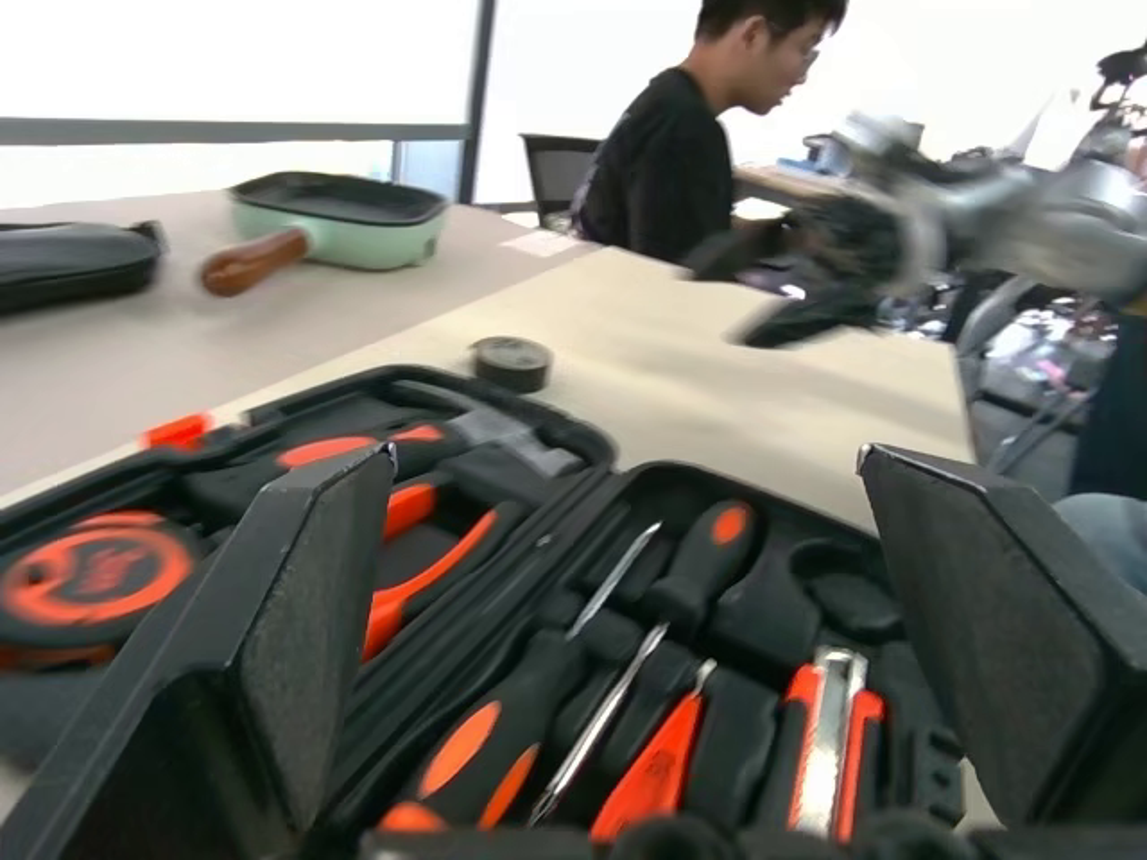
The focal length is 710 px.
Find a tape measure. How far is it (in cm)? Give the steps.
Pixel: (511, 362)
Opposite edges: (474, 354), (549, 373)
Apparent span = √((549 − 474)² + (373 − 354)²) = 77 px
Physical span ≈ 4.8 cm
Depth = focal length × physical span ÷ apparent span = 710 × 4.8 ÷ 77 = 44.3 cm
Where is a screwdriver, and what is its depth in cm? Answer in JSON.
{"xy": [475, 771], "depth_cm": 17.6}
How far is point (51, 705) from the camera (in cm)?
17.3
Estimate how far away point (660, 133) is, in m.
1.026
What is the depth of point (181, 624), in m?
0.061
